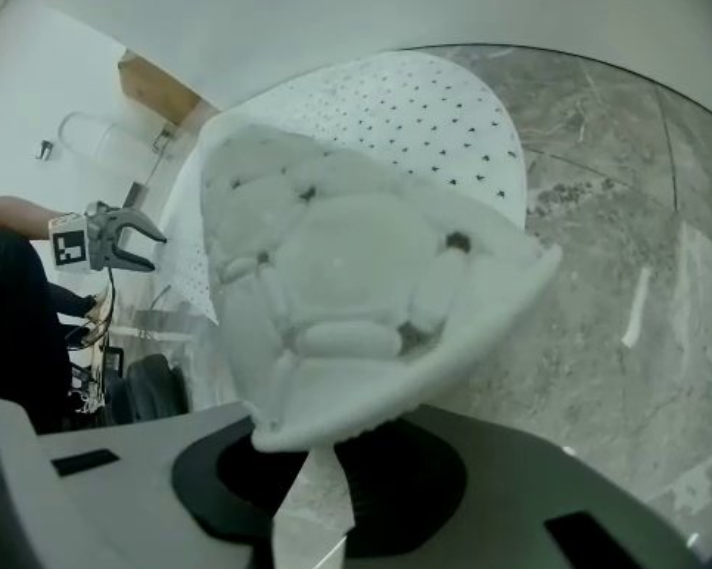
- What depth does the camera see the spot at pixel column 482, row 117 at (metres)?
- 0.108 m.
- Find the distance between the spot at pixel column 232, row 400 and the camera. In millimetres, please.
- 150 mm.
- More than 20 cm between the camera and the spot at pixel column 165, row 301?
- Yep.
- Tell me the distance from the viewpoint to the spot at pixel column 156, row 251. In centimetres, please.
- 33.9 cm.
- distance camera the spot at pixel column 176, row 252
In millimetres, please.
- 283 mm.
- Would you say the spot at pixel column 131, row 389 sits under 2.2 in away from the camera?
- Nope.
